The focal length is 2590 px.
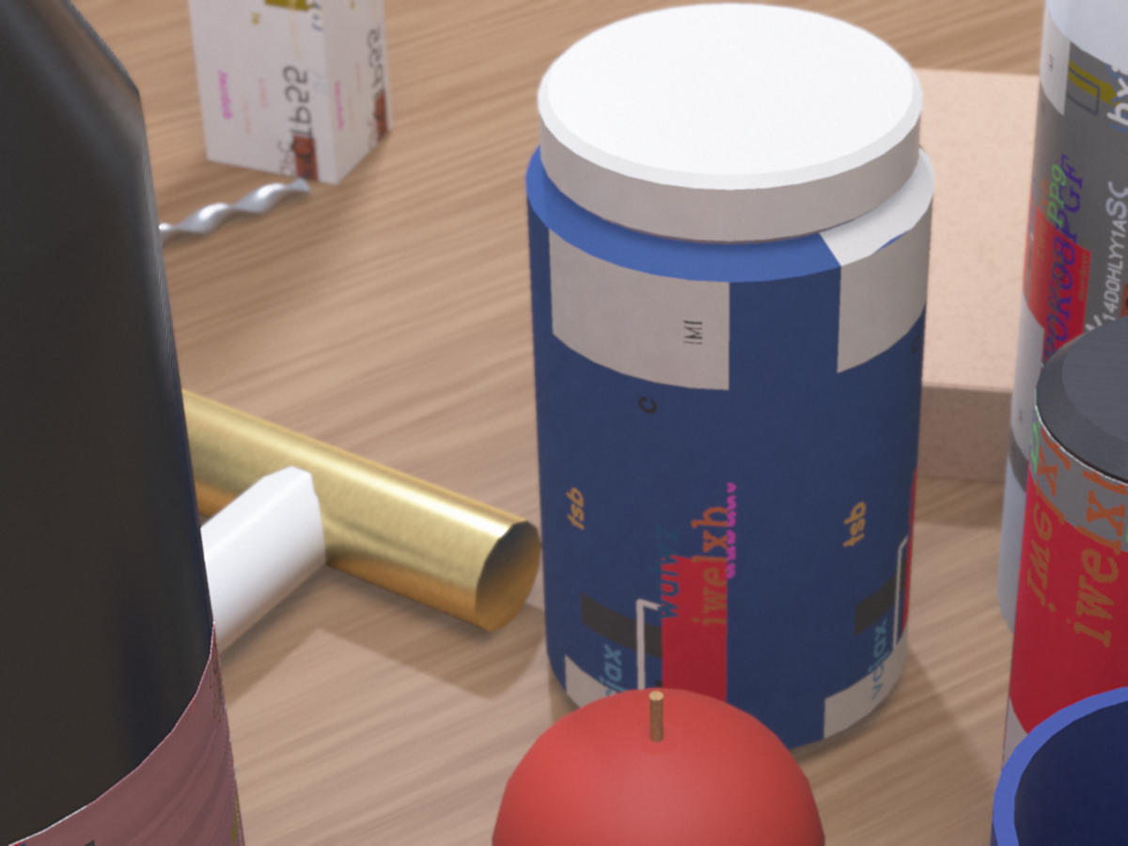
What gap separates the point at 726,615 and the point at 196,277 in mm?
254

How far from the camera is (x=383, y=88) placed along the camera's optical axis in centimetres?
78.4

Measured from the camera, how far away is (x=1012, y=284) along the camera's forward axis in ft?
2.16

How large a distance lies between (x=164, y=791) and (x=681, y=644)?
0.688ft

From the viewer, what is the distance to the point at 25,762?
0.32 meters

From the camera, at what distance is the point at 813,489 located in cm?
51.4

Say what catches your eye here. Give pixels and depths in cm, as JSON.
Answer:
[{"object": "jar", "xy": [729, 361], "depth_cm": 49.3}]

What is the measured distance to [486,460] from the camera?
651 mm

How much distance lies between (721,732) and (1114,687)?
0.250ft

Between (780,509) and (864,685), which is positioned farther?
(864,685)

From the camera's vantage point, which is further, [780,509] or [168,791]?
[780,509]

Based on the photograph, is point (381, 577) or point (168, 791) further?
point (381, 577)

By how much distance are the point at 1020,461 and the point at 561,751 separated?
141 mm

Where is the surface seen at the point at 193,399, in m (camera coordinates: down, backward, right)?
(-0.006, -0.631, -0.090)

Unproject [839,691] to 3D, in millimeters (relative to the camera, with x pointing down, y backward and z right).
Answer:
(57, -549, 58)

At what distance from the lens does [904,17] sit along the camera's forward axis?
0.85 metres

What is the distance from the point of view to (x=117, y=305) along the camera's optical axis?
30.3 cm

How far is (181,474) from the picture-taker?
0.33 meters
